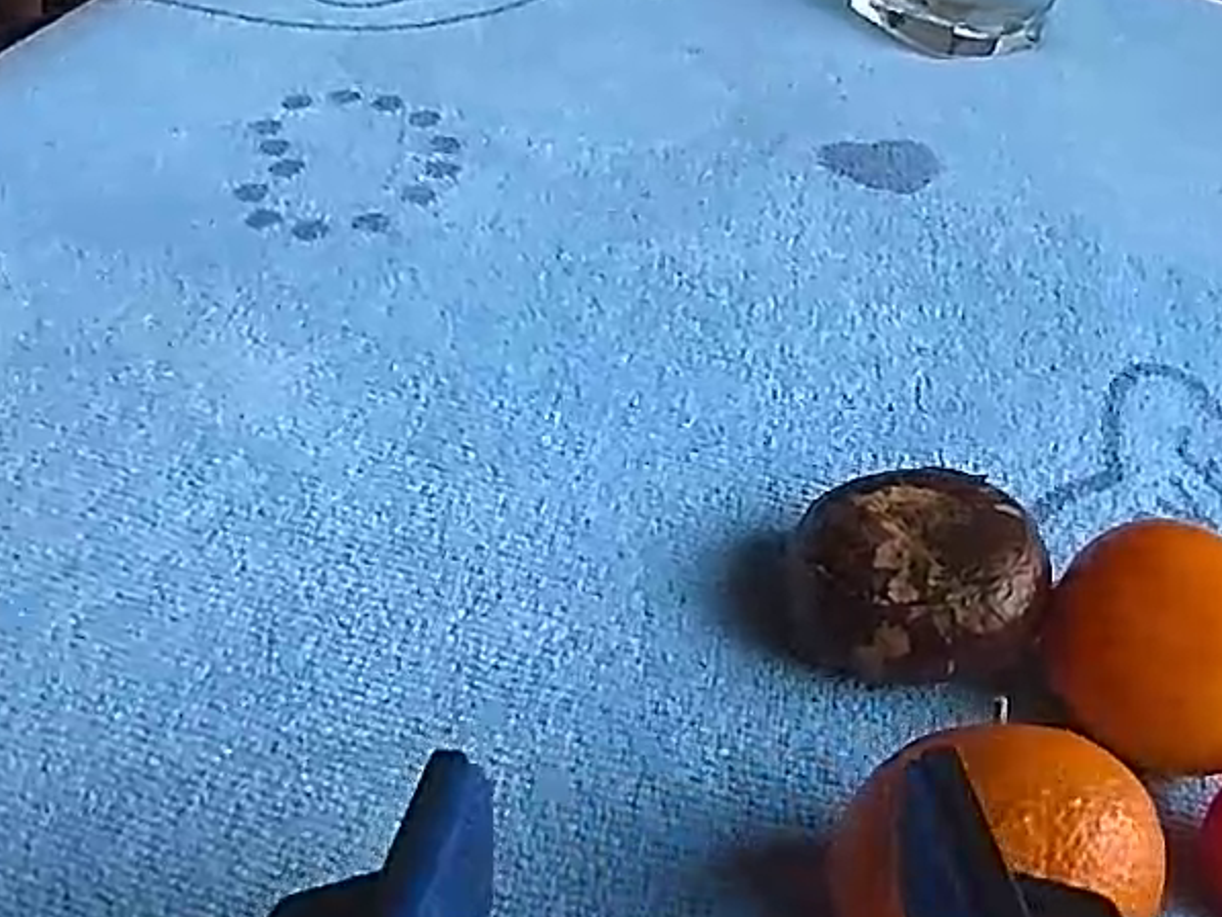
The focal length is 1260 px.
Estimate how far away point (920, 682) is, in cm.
17.6
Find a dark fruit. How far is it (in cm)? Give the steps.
Location: (915, 574)
Opposite edges: (789, 576), (1049, 576)
Size in pixels = 1049 - 789 = 260 px
True size ≈ 3.8 cm
Distance = focal length · true size / size in pixels = 1260 · 3.8 / 260 = 18.4 cm
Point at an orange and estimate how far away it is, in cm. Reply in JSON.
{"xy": [1177, 658], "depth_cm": 16.6}
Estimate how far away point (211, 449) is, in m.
0.19
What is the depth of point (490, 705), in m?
0.17
